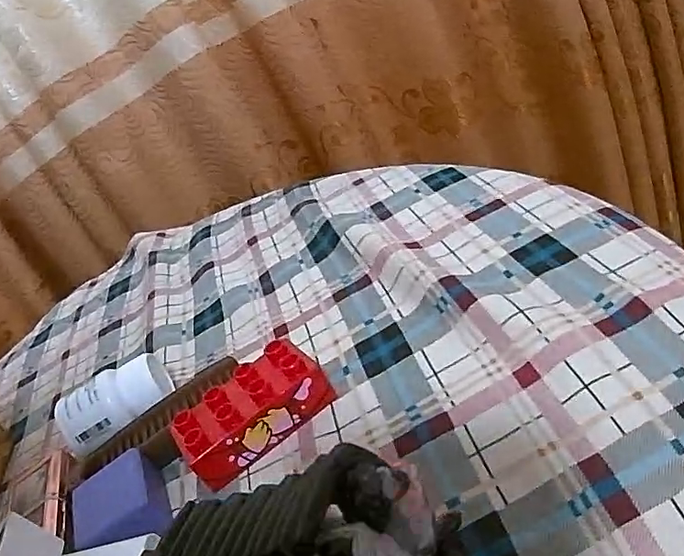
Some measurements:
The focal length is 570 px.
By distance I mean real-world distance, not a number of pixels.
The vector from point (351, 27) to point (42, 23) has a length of 0.34 meters.
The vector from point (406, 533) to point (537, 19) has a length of 0.69 meters.
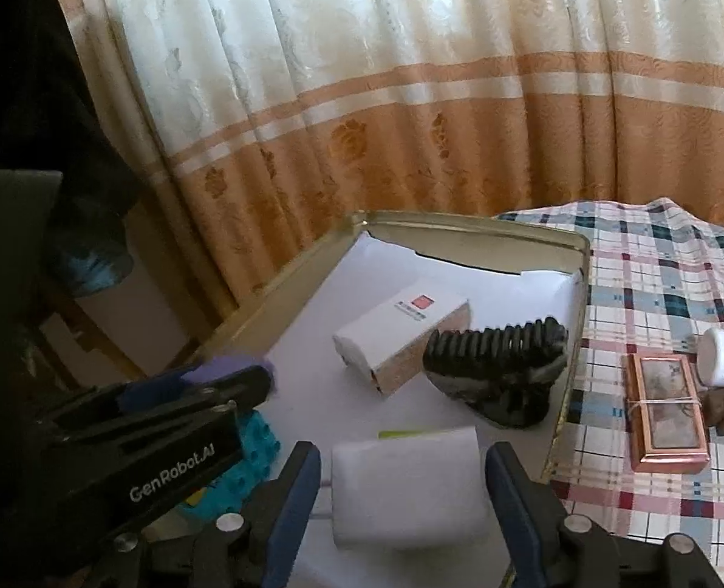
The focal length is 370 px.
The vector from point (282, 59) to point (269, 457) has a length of 0.70 meters.
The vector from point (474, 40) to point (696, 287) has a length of 0.46 meters.
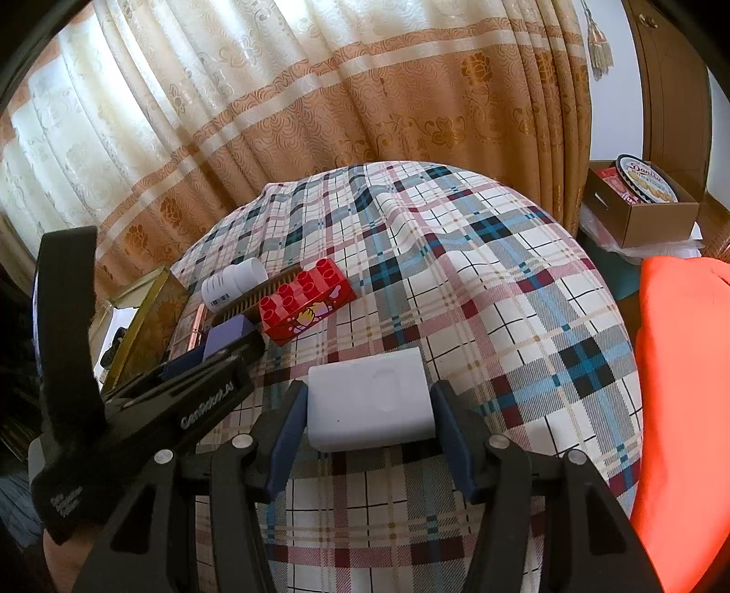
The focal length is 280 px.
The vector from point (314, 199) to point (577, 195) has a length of 0.69 meters.
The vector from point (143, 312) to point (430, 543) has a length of 0.31 meters.
